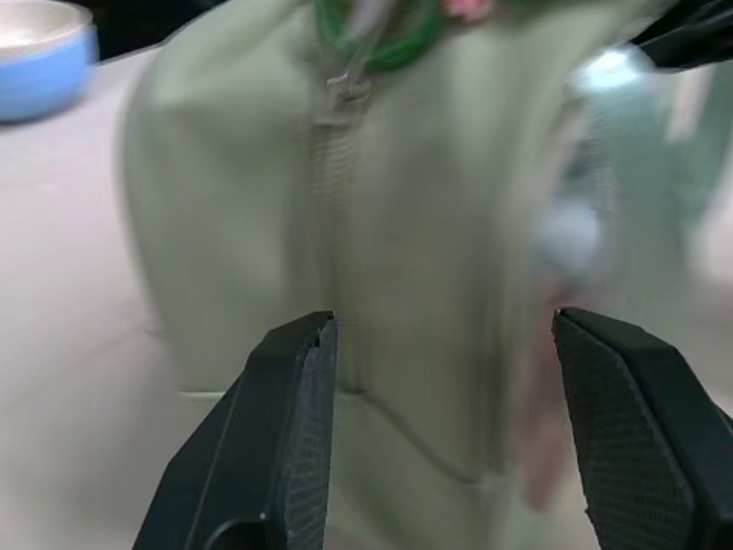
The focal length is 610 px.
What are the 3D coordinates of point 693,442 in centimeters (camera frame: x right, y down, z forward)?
(3.5, 1.8, 6.2)

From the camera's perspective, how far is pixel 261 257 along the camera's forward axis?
140 mm

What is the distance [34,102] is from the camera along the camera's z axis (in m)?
0.480

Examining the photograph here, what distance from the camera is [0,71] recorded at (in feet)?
1.482

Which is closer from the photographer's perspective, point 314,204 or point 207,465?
point 207,465

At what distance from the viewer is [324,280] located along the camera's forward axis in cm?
13.0

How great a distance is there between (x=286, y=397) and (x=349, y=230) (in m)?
0.056

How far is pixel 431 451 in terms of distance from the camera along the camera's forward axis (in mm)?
128

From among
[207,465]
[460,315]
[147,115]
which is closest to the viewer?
[207,465]

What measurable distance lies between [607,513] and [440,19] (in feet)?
0.313

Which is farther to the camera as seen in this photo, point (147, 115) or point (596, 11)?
point (147, 115)

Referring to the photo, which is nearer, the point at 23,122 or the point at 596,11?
the point at 596,11

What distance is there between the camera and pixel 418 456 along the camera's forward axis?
0.428 ft

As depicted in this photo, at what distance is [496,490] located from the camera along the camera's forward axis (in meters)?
0.125

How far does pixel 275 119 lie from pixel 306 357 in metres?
0.067

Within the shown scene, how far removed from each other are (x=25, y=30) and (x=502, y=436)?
56.3 centimetres

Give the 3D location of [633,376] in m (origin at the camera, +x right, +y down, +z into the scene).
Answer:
(0.033, 0.012, 0.073)

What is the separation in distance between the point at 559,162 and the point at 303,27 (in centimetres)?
6.6

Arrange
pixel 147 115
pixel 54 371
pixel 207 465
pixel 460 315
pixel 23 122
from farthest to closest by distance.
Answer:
1. pixel 23 122
2. pixel 54 371
3. pixel 147 115
4. pixel 460 315
5. pixel 207 465

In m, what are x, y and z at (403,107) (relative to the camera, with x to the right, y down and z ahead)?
(0.007, -0.032, 0.118)

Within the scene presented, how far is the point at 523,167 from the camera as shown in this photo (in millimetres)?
105

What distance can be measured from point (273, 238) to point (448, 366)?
0.049 m

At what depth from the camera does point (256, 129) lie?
0.135 meters
